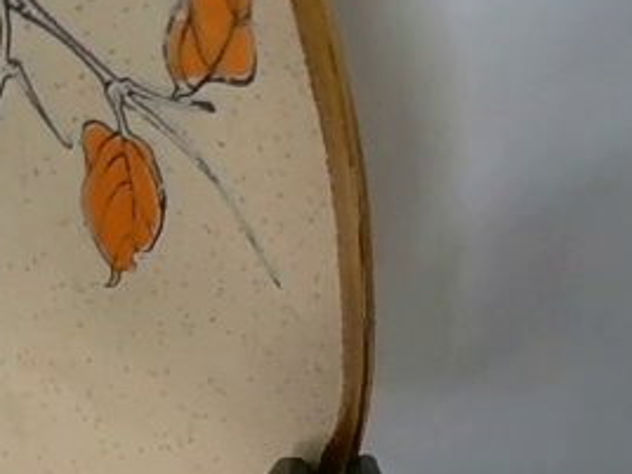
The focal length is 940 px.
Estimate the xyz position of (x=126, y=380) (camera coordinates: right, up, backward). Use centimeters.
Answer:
(-3.1, -2.4, -15.2)

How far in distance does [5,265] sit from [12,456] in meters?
0.040

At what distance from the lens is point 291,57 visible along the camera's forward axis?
0.120m

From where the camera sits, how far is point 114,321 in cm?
14.8

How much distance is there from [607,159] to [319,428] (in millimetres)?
57

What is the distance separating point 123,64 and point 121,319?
0.134 ft

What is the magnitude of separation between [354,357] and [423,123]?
0.035 meters

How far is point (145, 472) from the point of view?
0.514 feet

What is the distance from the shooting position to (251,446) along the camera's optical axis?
0.147m

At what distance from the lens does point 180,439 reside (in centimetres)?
15.1

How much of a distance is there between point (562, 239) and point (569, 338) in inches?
0.74

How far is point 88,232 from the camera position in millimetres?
142

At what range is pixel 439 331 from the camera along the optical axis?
0.154 m

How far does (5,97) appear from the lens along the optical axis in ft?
0.447

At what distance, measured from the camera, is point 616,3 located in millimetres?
118

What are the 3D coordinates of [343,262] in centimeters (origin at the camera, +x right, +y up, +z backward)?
(0.4, -0.4, -13.0)

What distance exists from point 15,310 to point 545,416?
3.60 inches

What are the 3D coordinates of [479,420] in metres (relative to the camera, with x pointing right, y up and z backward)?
(0.029, -0.033, -0.163)

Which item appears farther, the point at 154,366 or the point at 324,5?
the point at 154,366
